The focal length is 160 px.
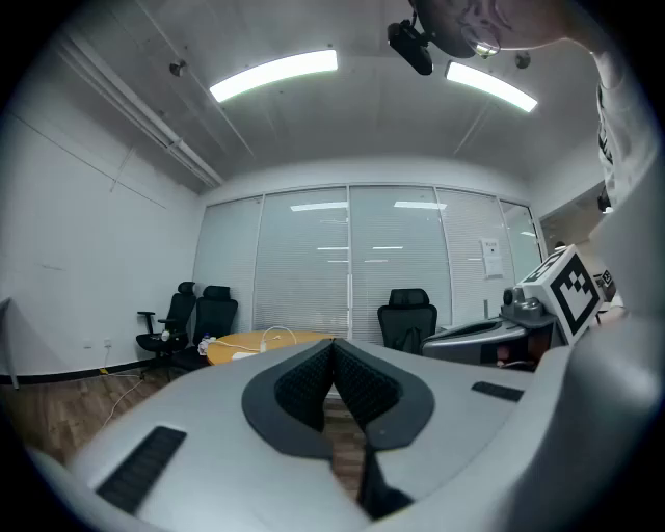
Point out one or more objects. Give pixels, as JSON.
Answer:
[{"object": "strip", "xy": [243, 352]}]

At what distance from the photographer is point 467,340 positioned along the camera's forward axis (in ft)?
0.364

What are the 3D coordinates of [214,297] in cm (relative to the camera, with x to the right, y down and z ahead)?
(-137.3, 40.2, 156.4)

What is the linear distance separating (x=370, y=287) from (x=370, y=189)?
43.82 inches

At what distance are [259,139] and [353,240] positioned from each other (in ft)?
7.854

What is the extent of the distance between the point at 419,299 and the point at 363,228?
0.893 m

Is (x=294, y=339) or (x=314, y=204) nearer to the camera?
(x=294, y=339)

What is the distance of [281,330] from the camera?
1.433m

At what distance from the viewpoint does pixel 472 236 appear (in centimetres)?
144.8

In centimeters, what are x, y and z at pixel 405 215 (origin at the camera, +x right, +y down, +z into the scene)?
(81.3, -52.7, 158.5)

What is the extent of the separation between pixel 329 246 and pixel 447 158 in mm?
2108

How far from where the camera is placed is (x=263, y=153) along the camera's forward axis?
200.8 cm

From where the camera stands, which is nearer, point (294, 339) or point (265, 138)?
point (294, 339)

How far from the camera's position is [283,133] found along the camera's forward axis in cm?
202.1

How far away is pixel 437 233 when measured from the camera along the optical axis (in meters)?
1.506

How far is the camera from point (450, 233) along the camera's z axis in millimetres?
1488

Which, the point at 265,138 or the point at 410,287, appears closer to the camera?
the point at 410,287

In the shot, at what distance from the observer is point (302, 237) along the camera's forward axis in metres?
1.674
